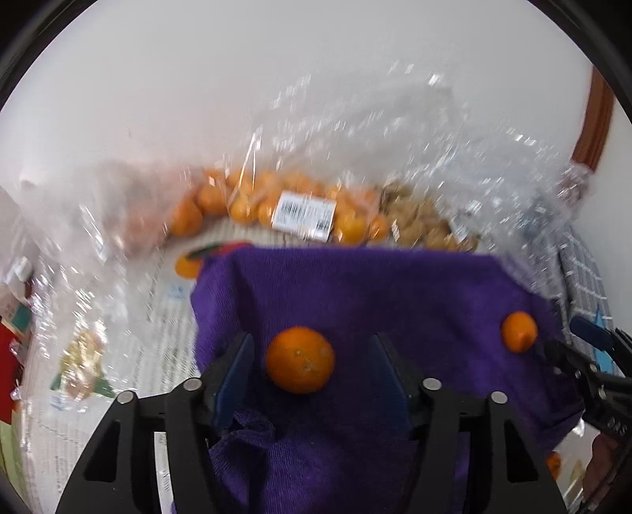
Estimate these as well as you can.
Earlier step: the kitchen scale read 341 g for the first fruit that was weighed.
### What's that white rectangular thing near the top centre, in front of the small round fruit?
a barcode label

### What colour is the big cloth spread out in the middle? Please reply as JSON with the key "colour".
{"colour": "purple"}

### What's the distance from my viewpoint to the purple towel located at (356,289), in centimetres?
About 19.8 cm from the camera.

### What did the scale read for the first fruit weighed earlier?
341 g

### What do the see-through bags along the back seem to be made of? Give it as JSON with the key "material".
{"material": "plastic"}

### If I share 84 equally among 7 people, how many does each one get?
12 each

